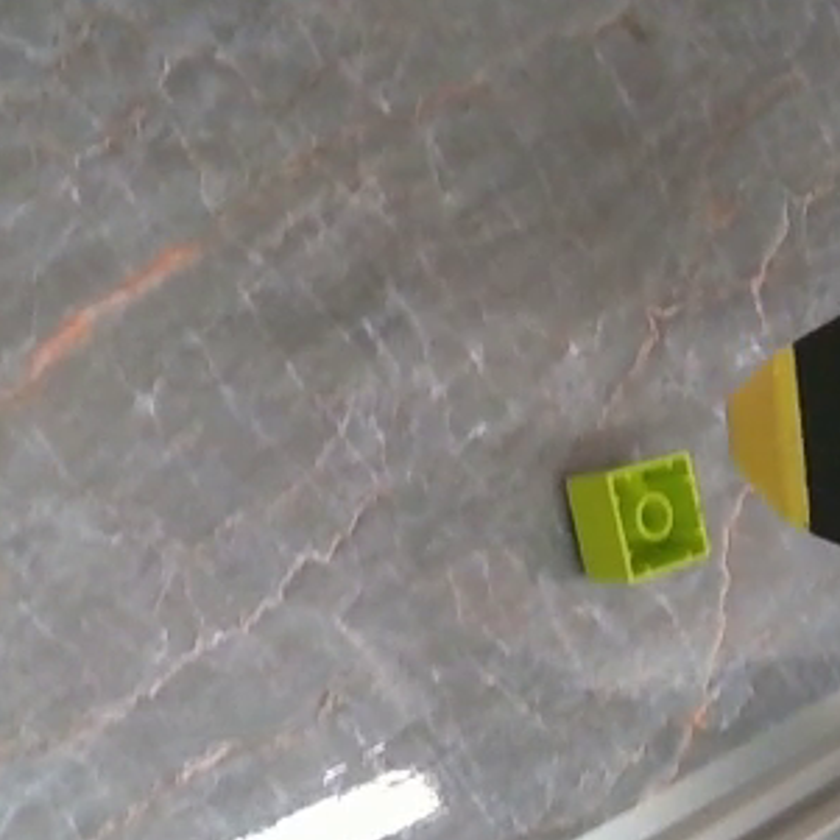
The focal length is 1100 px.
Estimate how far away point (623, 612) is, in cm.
33.6
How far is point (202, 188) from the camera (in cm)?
28.3
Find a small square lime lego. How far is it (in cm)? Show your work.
Location: (634, 514)
Endpoints: (575, 535), (701, 509)
Size in pixels = √((701 - 575)² + (535 - 509)²) = 129 px
Actual size ≈ 3.7 cm
Depth = focal length × actual size / size in pixels = 1100 × 3.7 / 129 = 31.6 cm
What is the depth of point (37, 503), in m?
0.262
